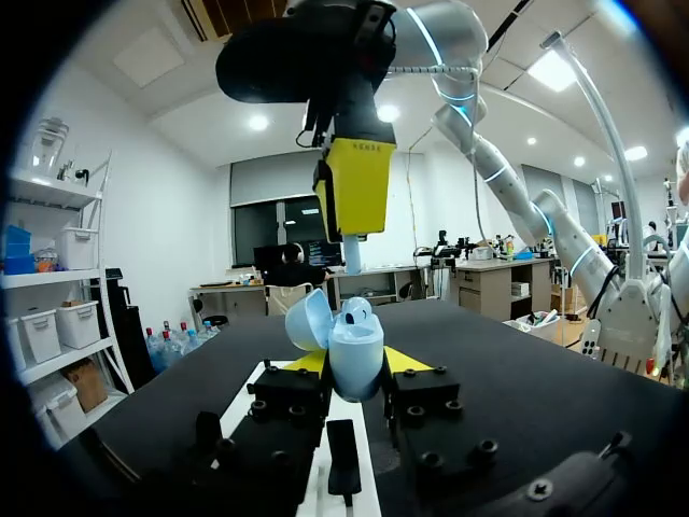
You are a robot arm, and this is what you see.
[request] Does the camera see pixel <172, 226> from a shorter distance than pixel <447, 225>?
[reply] Yes.
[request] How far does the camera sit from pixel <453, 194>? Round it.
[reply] Around 2.8 m.
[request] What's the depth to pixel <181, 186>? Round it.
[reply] Around 2.0 m.
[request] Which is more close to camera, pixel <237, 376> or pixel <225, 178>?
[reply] Pixel <237, 376>.
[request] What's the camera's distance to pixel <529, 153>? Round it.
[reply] Around 2.6 m.
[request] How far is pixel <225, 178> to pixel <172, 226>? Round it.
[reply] Around 1.3 m.
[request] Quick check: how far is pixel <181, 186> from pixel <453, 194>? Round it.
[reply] Around 3.5 m.
